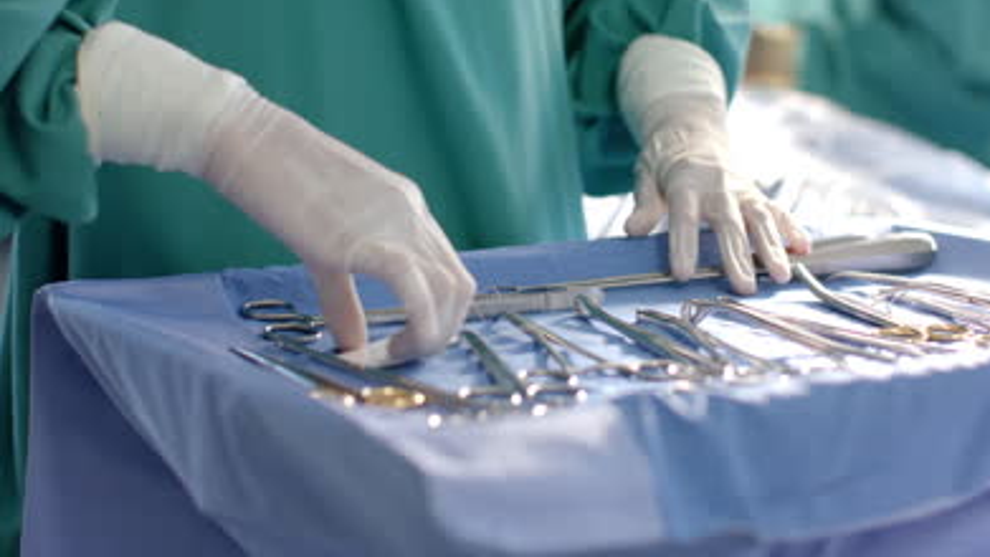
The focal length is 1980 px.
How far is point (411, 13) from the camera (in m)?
1.307
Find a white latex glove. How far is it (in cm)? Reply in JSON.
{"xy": [279, 181], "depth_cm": 107.7}
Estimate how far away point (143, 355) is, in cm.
98.6
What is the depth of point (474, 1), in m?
1.357
